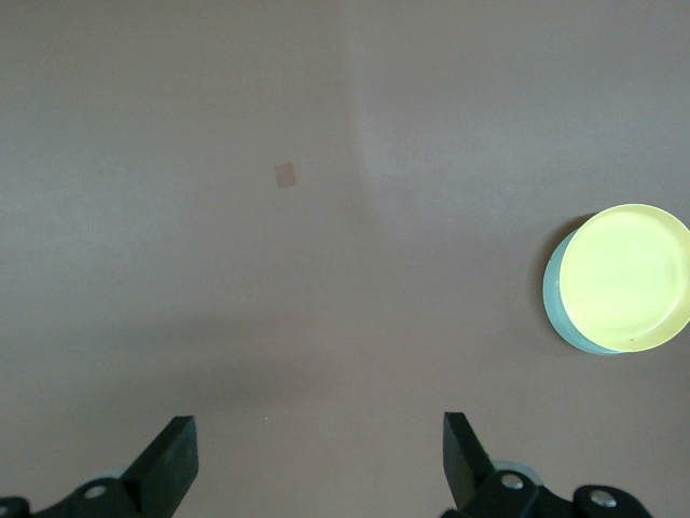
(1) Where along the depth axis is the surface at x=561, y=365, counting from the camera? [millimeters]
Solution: 555 mm
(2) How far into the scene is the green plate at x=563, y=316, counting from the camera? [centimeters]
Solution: 51.8 cm
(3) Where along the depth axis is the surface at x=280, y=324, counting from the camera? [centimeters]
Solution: 54.1 cm
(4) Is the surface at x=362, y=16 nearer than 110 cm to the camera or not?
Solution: yes
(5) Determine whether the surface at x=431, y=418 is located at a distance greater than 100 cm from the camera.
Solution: no
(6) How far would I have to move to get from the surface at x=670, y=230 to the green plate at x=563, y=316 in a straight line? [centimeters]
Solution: 17.3 cm
